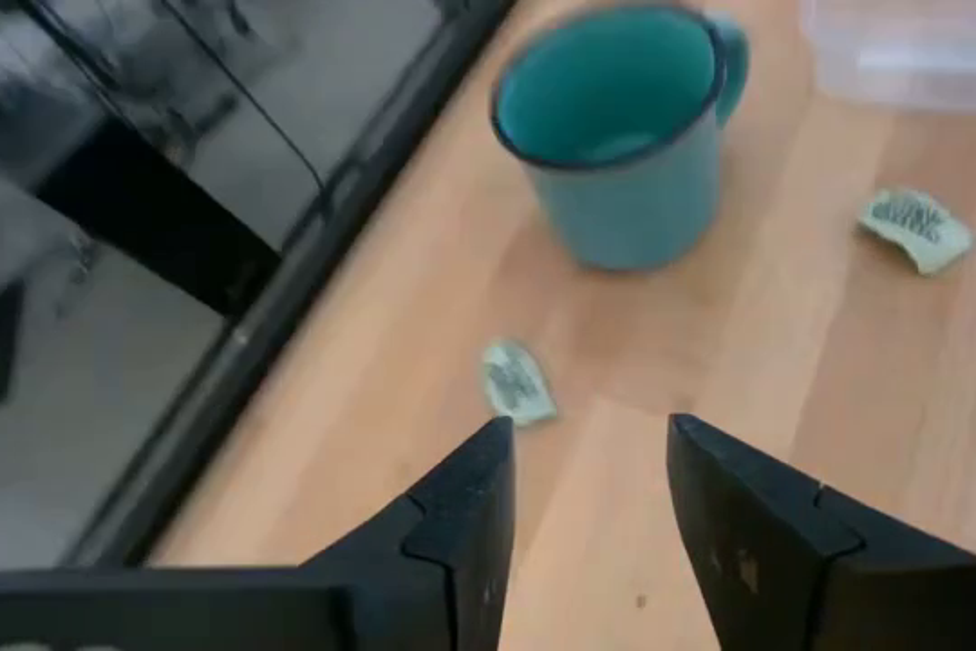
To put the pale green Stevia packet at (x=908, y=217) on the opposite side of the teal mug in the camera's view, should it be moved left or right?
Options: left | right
left
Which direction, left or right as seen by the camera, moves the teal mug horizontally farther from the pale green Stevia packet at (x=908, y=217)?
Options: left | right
left
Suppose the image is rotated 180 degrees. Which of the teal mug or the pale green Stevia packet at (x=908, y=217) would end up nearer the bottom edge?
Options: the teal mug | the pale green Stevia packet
the teal mug
